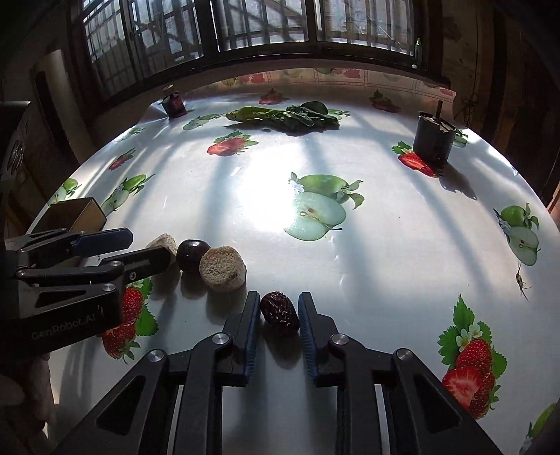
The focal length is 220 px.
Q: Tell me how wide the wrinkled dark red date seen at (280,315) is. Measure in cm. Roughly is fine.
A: about 2 cm
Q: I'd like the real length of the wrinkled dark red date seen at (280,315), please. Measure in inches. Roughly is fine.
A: about 1 in
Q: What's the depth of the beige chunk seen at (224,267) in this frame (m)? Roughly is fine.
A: about 0.13 m
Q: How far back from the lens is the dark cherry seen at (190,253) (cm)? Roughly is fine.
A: about 14 cm
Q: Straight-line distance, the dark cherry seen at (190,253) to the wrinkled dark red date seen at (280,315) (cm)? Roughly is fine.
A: about 7 cm
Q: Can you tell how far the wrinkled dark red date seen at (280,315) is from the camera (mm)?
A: about 112 mm
